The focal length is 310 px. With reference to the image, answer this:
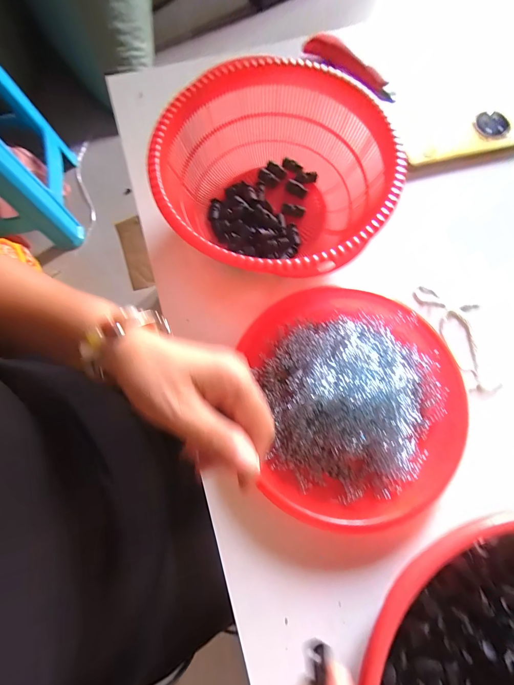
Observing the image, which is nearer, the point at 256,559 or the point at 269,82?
the point at 256,559

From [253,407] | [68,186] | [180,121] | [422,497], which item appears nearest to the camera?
[253,407]

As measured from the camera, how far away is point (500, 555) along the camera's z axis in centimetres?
23.3

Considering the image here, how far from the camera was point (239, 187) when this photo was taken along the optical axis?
1.165 feet

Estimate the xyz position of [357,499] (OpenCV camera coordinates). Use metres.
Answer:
(0.094, 0.147, 0.287)

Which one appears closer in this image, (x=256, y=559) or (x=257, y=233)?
(x=256, y=559)

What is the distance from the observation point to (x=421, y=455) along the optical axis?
0.297m

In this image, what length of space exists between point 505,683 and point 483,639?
0.024 m

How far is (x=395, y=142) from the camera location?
0.299 m

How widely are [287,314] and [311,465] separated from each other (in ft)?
0.501

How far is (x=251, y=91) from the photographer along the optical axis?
335 millimetres

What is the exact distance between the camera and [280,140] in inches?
14.79

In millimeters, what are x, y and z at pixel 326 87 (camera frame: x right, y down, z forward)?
(74, -273, 329)

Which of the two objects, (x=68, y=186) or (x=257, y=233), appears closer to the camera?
(x=257, y=233)

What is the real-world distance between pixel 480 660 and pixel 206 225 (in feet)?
1.459

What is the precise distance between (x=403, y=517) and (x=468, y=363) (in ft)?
0.570

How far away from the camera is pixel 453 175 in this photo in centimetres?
38.9

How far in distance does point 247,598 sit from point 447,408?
0.822 feet

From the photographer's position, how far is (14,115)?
2.562 ft

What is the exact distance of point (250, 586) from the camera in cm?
26.5

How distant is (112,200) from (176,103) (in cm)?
81.1

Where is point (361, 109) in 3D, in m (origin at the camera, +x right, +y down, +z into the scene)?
(0.108, -0.241, 0.317)

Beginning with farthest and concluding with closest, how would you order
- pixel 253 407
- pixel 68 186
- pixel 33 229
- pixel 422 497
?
pixel 68 186
pixel 33 229
pixel 422 497
pixel 253 407
